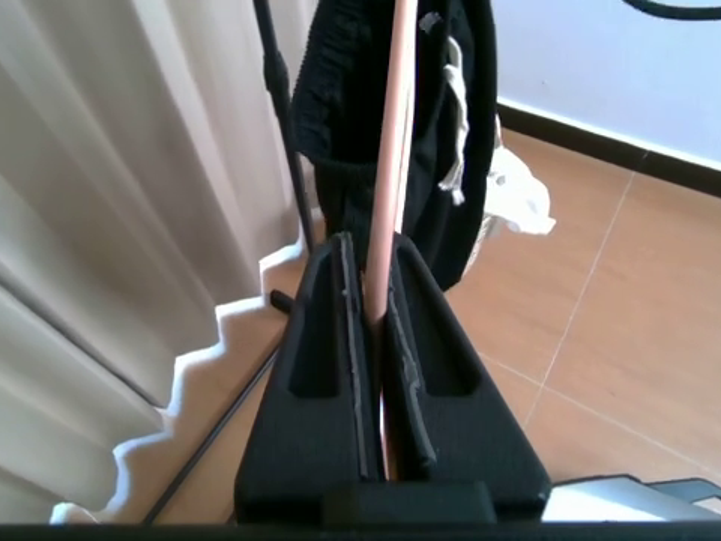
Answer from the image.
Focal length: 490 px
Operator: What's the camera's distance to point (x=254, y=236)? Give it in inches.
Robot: 54.5 inches
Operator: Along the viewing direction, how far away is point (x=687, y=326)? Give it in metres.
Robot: 1.317 metres
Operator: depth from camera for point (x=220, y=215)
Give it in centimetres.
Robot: 110.9 centimetres
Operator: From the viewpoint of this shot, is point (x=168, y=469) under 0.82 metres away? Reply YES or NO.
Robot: NO
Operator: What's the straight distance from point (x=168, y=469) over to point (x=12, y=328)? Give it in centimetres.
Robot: 57.5 centimetres
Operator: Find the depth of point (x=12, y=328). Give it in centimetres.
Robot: 77.9 centimetres
